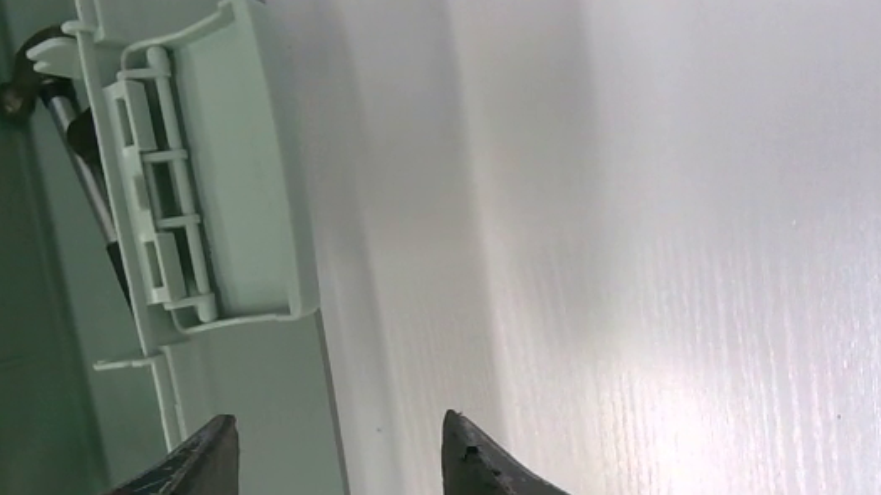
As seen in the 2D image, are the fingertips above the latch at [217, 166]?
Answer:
no
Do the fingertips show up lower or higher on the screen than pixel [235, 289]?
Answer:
lower
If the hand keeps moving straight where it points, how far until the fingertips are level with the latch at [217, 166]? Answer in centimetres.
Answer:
8.6 cm
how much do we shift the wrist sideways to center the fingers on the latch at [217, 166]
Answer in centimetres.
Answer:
left 3.8 cm
